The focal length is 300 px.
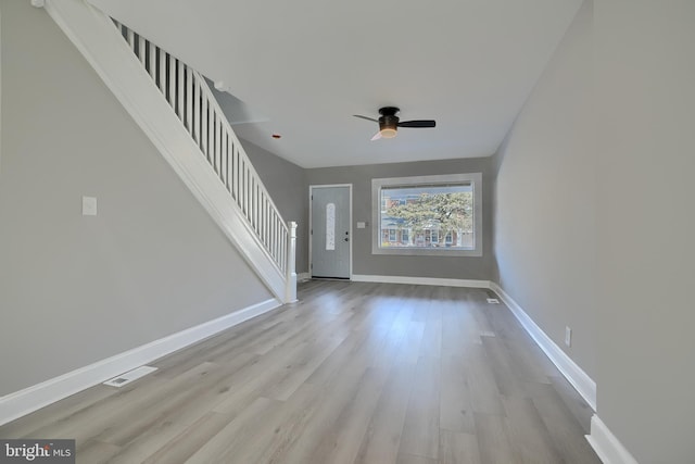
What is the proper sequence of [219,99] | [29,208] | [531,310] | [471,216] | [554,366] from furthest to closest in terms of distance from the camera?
[471,216] → [219,99] → [531,310] → [554,366] → [29,208]

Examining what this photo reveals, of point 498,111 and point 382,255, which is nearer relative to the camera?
point 498,111

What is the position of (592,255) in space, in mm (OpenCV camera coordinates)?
(1423, 139, 1757)

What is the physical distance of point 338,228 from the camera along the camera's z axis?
266 inches

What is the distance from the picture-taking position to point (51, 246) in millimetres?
1820

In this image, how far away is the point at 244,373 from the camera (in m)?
2.21

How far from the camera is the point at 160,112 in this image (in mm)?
2443

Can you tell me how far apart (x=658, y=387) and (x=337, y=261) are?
5853 millimetres

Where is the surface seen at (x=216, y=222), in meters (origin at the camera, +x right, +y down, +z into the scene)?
(-1.32, -0.10, 3.05)

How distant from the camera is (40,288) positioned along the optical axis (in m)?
1.77

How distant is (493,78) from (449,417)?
2859mm

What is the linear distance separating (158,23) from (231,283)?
2365 millimetres

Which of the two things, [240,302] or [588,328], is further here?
[240,302]

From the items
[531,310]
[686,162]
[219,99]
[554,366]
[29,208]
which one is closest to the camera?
[686,162]

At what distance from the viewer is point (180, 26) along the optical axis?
7.18ft

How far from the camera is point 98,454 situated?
136 centimetres

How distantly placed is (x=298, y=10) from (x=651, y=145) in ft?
6.69

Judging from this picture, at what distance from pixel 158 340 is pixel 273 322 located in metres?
1.24

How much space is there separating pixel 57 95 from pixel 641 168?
3027 millimetres

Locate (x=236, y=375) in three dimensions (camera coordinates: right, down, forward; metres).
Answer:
(-0.80, 1.03, 2.18)

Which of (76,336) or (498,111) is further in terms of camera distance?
(498,111)

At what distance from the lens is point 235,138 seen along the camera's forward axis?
3.33 m

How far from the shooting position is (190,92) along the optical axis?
2.79 m
